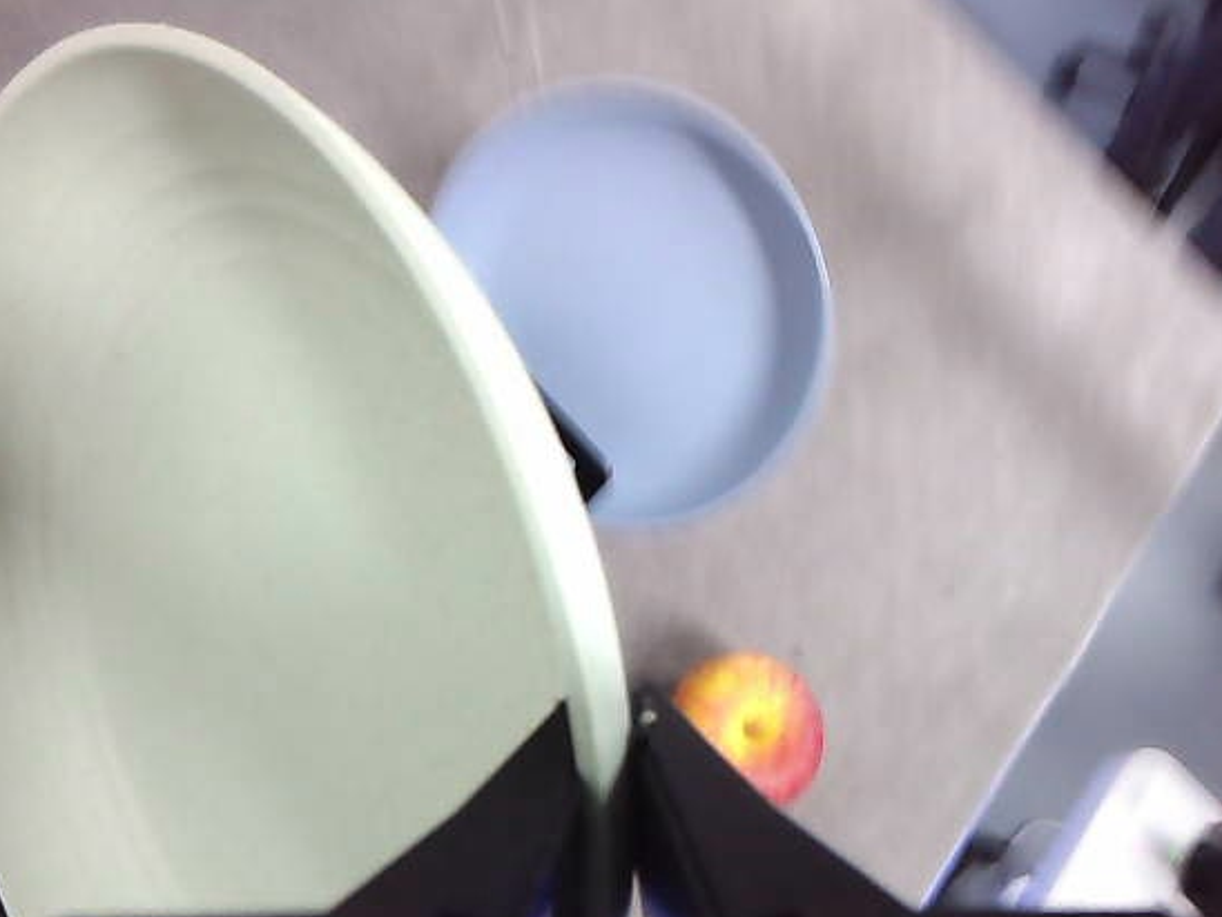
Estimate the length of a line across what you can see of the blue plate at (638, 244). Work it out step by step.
Real span ≈ 18.5 cm
Edges: (553, 89), (757, 471)
Span in pixels = √((757 − 553)² + (471 − 89)²) = 433 px
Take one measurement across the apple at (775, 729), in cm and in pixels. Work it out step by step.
Real span ≈ 6.8 cm
Edges: (707, 661), (815, 768)
Span in pixels = √((815 − 707)² + (768 − 661)²) = 152 px
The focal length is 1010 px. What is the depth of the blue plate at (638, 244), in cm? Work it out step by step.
Depth = focal length × real span ÷ span in pixels = 1010 × 18.5 ÷ 433 = 43.2 cm
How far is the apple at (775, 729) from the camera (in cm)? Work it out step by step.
Depth = focal length × real span ÷ span in pixels = 1010 × 6.8 ÷ 152 = 45.2 cm
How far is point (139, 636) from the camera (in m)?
0.210
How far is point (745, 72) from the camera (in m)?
0.690
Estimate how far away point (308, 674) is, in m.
0.186
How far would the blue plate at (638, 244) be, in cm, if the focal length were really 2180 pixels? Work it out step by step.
Depth = focal length × real span ÷ span in pixels = 2180 × 18.5 ÷ 433 = 93.1 cm
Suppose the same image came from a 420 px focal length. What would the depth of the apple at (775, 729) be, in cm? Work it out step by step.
Depth = focal length × real span ÷ span in pixels = 420 × 6.8 ÷ 152 = 18.8 cm
